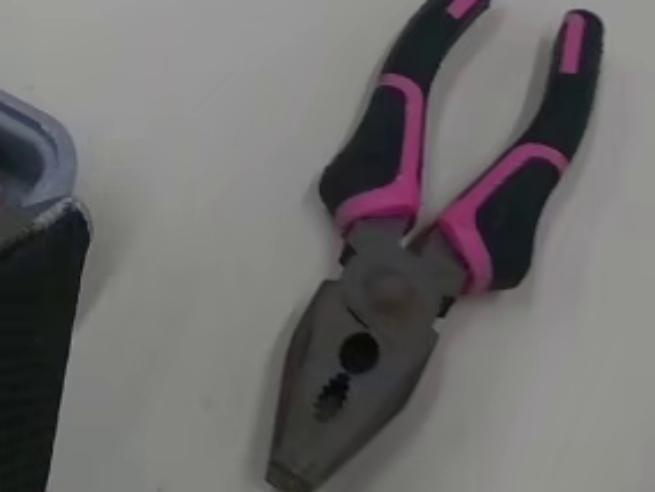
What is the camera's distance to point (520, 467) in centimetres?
18.2

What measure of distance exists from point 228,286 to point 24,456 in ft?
0.35

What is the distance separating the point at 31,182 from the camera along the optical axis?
18.3cm

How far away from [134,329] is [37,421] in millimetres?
94

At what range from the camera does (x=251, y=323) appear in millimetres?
188

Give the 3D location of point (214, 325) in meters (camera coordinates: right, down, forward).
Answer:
(-0.023, 0.016, 0.186)

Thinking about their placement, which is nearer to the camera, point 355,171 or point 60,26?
point 355,171

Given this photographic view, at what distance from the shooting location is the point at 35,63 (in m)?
0.21

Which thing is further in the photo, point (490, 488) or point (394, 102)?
point (394, 102)

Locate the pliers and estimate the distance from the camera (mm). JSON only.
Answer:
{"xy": [391, 288], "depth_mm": 183}

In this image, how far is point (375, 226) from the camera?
7.48 inches

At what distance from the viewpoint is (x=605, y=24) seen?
0.859 ft

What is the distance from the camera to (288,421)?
0.16 metres

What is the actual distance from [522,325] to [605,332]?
0.02m

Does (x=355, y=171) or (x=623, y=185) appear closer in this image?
(x=355, y=171)

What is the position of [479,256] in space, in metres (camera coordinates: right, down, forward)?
(0.032, 0.002, 0.189)

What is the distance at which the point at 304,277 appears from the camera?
0.643ft

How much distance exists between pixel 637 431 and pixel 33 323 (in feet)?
0.48
